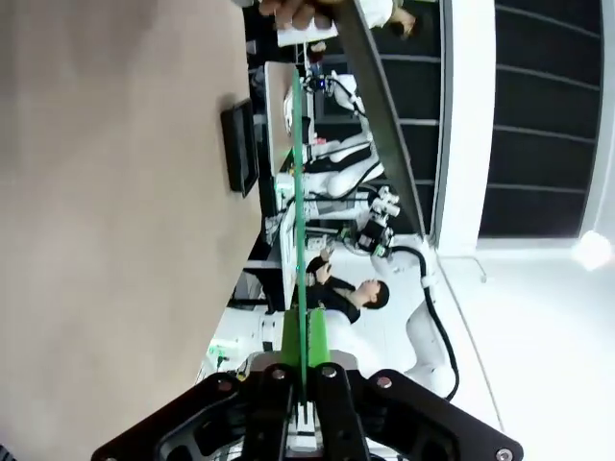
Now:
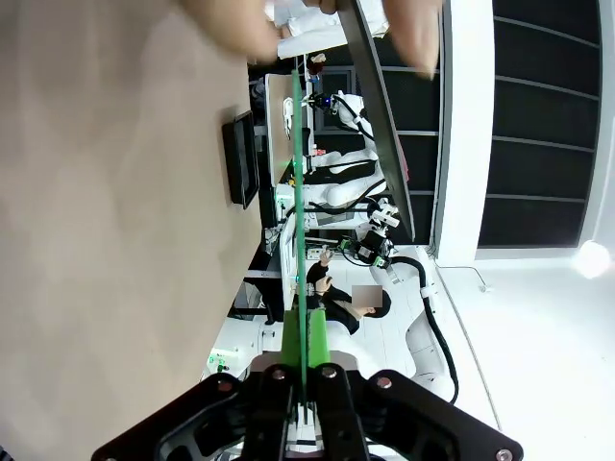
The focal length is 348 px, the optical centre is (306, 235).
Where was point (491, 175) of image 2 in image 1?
[492, 164]
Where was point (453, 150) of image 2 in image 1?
[454, 139]
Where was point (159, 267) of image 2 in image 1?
[156, 258]
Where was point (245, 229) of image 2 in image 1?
[244, 217]
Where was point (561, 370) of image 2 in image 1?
[562, 361]
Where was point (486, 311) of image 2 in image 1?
[487, 301]
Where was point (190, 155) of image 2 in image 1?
[188, 143]
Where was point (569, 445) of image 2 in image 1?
[569, 436]
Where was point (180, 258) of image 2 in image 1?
[178, 249]
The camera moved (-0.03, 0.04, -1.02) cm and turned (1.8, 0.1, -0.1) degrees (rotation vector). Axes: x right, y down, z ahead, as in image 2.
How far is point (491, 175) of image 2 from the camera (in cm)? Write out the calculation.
Same point in image 1: (492, 164)
Lens distortion: too large to triangulate
Depth by eye ~ 450.1 cm
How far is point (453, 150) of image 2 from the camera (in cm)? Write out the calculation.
Same point in image 1: (454, 139)
Lens distortion: too large to triangulate
Depth by eye ~ 417.1 cm
